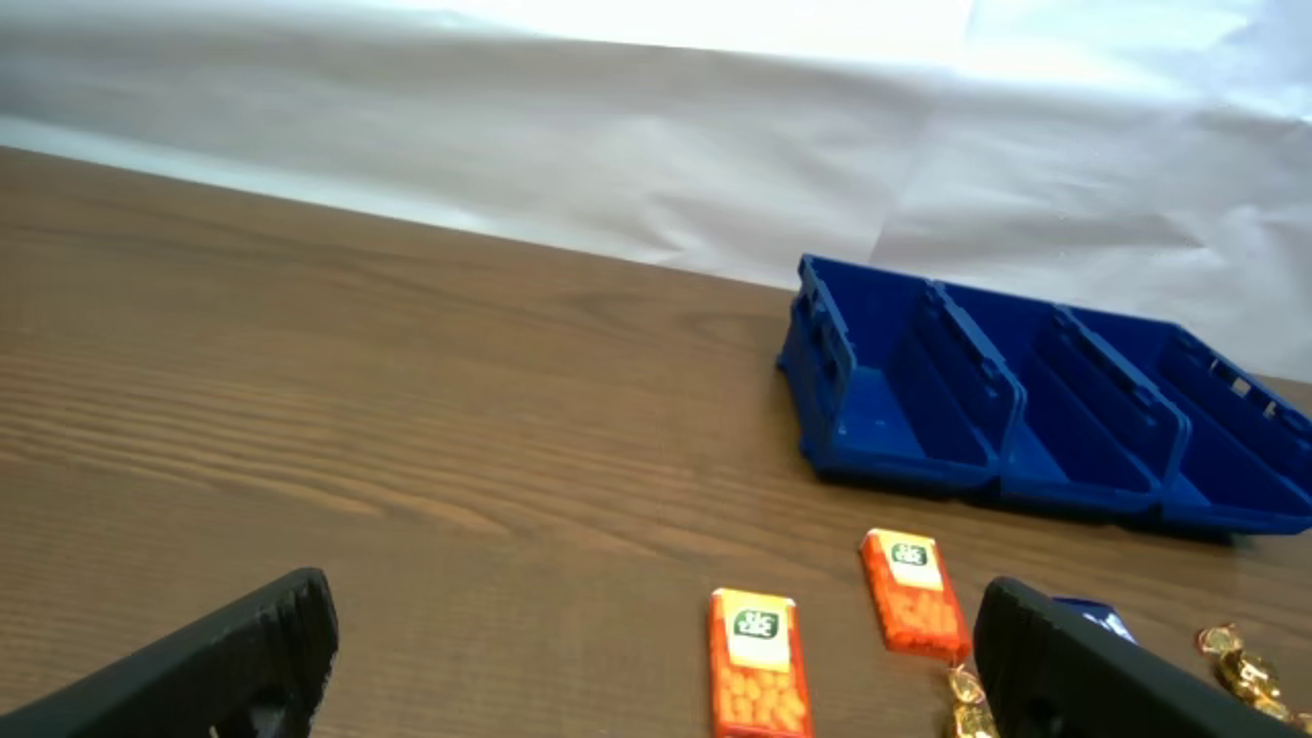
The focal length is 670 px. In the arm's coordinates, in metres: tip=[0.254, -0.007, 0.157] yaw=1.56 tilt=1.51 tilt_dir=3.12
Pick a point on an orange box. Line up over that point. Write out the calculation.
Orange box: at (759, 675)
Spot straight below the gripper: below the picture
Gap right in the picture ≈ 0.072 m
Gap up in the picture ≈ 0.109 m
Picture right, in the arm's axes = (cos(yaw), sin(yaw)) = (cos(1.56), sin(1.56)) = (0.011, 1.000)
Picture up, in the arm's axes = (-sin(yaw), cos(yaw)) = (-1.000, 0.011)
Move = gap right * picture right + gap up * picture up = 0.072 * (0.011, 1.000) + 0.109 * (-1.000, 0.011) = (-0.108, 0.073) m
Goal = tip + move = (0.254, -0.007) + (-0.108, 0.073) = (0.146, 0.066) m
Length of the move = sqrt((-0.108)^2 + 0.073^2) = 0.130 m
Lined up before the move (within 0.02 m)? 0.130 >= 0.02, so no
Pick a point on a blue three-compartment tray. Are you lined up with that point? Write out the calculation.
Blue three-compartment tray: at (980, 392)
Spot straight below the gripper: below the picture
Gap right in the picture ≈ 0.199 m
Gap up in the picture ≈ 0.271 m
Picture right, in the arm's axes = (cos(yaw), sin(yaw)) = (cos(1.56), sin(1.56)) = (0.011, 1.000)
Picture up, in the arm's axes = (-sin(yaw), cos(yaw)) = (-1.000, 0.011)
Move = gap right * picture right + gap up * picture up = 0.199 * (0.011, 1.000) + 0.271 * (-1.000, 0.011) = (-0.269, 0.202) m
Goal = tip + move = (0.254, -0.007) + (-0.269, 0.202) = (-0.015, 0.195) m
Length of the move = sqrt((-0.269)^2 + 0.202^2) = 0.336 m
Lined up (within 0.02 m)? 0.336 >= 0.02, so no
